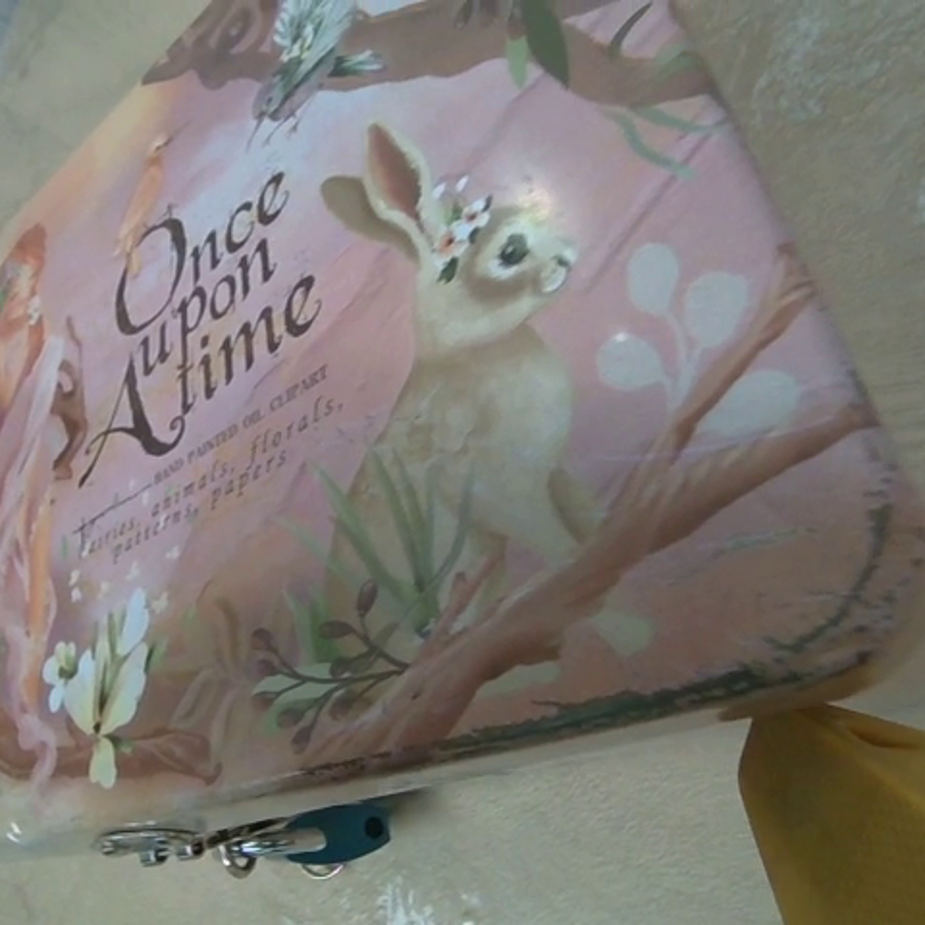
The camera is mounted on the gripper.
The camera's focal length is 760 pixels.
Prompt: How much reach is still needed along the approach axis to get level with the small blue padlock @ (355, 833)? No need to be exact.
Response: 4 cm

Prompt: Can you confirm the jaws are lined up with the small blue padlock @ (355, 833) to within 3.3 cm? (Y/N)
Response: N

